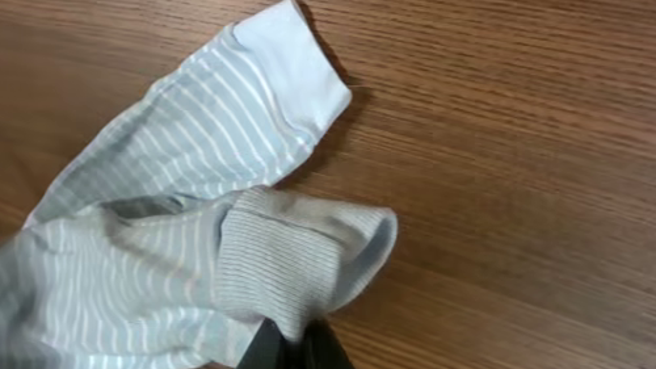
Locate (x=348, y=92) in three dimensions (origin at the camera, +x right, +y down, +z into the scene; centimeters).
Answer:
(1.0, -4.5, 20.9)

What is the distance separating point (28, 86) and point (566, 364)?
1.177ft

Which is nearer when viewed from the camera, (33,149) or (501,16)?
(501,16)

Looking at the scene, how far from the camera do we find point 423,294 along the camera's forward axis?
0.758 ft

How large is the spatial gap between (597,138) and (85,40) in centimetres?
28.1

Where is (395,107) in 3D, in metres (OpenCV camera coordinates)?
(0.033, -0.038, 0.212)

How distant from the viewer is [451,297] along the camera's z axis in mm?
227

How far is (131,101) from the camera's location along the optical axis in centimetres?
25.1

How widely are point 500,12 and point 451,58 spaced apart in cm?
2.7

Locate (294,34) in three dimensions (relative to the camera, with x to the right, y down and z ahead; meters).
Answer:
(-0.017, -0.074, 0.209)

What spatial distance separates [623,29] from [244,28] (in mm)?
169

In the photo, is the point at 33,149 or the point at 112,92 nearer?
the point at 112,92

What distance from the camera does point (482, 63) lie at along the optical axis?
0.20 metres

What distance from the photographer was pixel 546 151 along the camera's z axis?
7.83 inches

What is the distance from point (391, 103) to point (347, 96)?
22 millimetres

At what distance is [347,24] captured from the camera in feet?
0.68

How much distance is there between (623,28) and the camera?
0.18m

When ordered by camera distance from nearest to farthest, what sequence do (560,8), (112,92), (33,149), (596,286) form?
(560,8) → (596,286) → (112,92) → (33,149)

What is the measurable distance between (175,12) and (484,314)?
232 millimetres

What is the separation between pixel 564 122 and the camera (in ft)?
0.64

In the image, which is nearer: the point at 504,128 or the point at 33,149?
the point at 504,128

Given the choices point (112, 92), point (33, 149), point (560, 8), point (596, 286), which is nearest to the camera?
point (560, 8)

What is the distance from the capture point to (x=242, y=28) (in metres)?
0.21
